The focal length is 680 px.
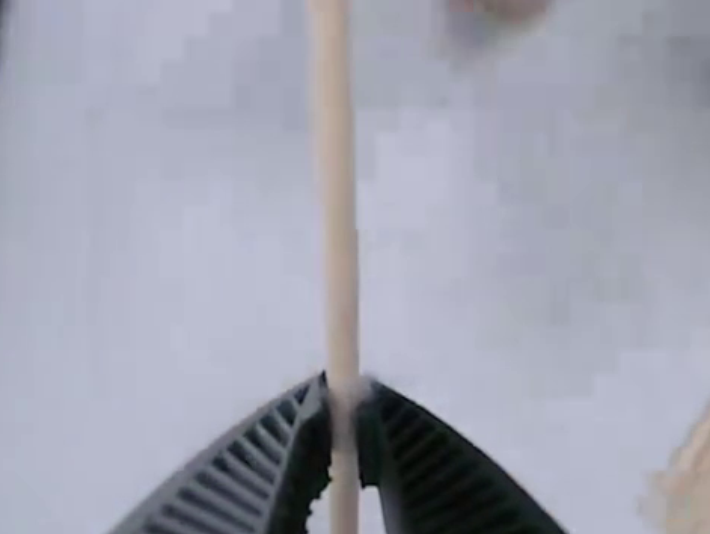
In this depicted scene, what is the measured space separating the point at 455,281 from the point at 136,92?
191 millimetres

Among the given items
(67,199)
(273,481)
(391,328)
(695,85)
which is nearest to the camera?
(273,481)

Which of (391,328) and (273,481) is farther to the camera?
(391,328)

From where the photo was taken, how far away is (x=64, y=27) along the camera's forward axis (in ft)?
1.196

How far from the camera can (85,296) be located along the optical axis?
1.261 ft

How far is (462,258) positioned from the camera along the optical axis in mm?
289

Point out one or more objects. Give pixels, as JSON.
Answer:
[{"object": "single wooden chopstick", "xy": [333, 142]}]

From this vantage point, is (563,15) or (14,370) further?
(14,370)

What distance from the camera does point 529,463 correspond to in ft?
0.930

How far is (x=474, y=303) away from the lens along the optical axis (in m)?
0.289

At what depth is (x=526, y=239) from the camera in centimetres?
27.6

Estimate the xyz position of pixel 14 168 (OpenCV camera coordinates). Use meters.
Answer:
(-0.192, -0.056, 0.394)

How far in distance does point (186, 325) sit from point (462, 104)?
180 millimetres

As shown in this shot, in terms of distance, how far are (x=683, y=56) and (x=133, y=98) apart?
256mm

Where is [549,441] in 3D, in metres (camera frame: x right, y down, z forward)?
(0.081, 0.072, 0.280)

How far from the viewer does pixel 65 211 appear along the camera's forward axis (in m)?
0.383

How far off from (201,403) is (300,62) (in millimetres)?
179

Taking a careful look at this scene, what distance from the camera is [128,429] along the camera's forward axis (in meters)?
0.379
